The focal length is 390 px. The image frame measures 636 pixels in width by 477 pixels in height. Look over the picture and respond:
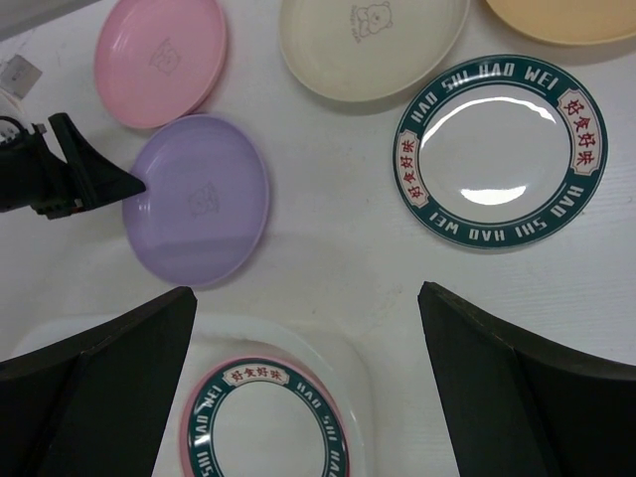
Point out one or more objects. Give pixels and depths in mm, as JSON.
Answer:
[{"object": "purple plate", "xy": [197, 197], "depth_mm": 471}]

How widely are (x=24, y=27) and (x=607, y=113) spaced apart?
30.90 inches

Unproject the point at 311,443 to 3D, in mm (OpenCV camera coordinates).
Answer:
(-9, 205, 397)

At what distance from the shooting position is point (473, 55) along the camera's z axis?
0.381 meters

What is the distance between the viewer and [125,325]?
101mm

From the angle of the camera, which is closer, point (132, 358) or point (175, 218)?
point (132, 358)

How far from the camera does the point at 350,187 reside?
0.414 metres

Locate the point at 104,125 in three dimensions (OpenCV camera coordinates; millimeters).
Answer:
(-294, -158, 531)

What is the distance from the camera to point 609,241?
33.7 cm

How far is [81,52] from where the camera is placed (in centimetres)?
55.6

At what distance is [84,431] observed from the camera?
0.080 metres

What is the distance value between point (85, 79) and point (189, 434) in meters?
0.496

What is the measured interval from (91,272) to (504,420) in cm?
55.6

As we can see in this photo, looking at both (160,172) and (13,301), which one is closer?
(160,172)

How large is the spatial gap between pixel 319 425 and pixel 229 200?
0.264 m

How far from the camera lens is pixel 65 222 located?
54.1 cm

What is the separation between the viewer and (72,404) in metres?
0.076

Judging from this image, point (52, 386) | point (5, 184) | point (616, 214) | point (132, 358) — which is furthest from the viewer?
point (5, 184)
